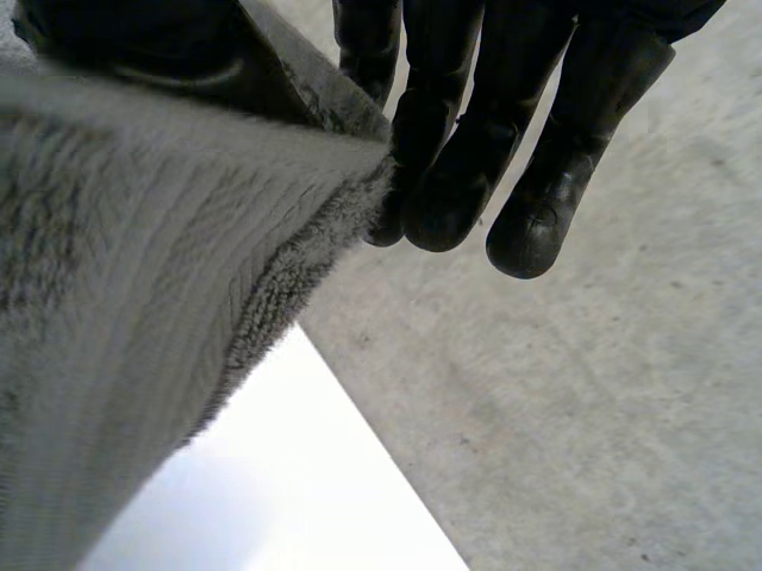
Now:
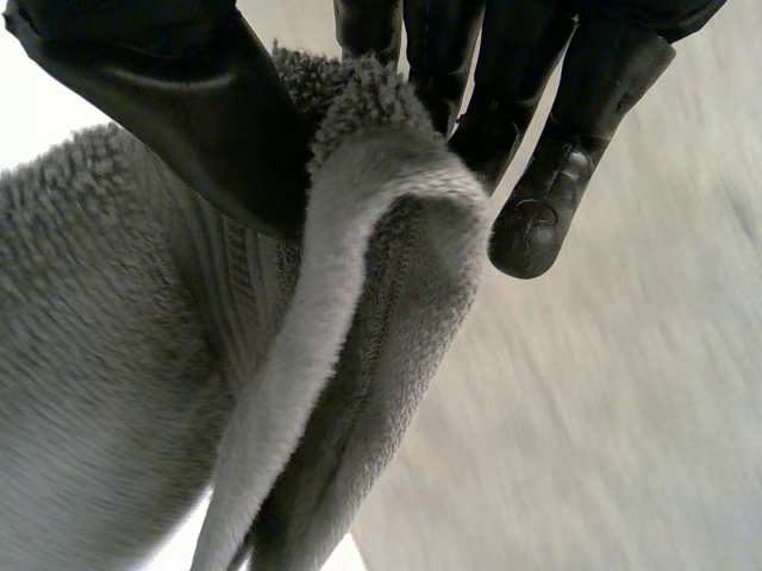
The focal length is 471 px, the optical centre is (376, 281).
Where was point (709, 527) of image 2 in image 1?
out of view
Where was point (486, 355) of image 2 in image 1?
[524, 351]
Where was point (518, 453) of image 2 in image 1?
[576, 435]
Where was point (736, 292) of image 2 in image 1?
[739, 240]
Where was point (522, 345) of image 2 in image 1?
[553, 335]
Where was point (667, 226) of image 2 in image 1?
[655, 198]
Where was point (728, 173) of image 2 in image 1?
[698, 136]
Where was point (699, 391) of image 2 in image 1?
[731, 341]
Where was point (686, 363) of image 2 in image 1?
[710, 317]
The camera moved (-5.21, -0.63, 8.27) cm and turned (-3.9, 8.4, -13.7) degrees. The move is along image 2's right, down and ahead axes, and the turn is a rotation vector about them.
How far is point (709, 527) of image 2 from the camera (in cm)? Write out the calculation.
Match in image 1: out of view, so can't triangulate
Estimated depth ~ 51.1 cm
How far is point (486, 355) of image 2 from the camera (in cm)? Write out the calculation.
Match in image 1: (524, 351)
Lens distortion: small
Corrected for the turn = (524, 351) rotated by (3.9, -8.4, 13.7) degrees = (435, 341)
Disparity in x = 435 - 486 = -51 px
Pixels from centre = 435 - 376 = 59 px
Depth = (focal length * move right - pixels from centre * move ahead) / disparity = (471 * (-5.21) - 59 * 8.27) / (-51) = (-2453.91 - 487.93) / (-51) = -2941.84 / (-51) = 57.7 cm
